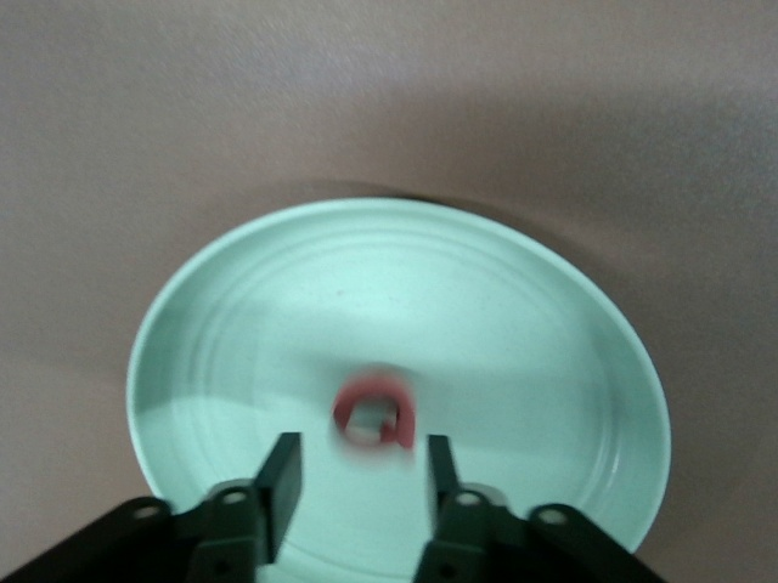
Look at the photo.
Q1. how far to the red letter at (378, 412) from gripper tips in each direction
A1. 0.005 m right, then 0.022 m up, then 0.003 m forward.

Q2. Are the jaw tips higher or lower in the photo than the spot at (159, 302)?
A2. Lower.

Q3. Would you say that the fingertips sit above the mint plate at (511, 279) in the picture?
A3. No.

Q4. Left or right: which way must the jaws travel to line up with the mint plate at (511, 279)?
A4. Right.

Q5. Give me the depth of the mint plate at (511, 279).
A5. 0.158 m.

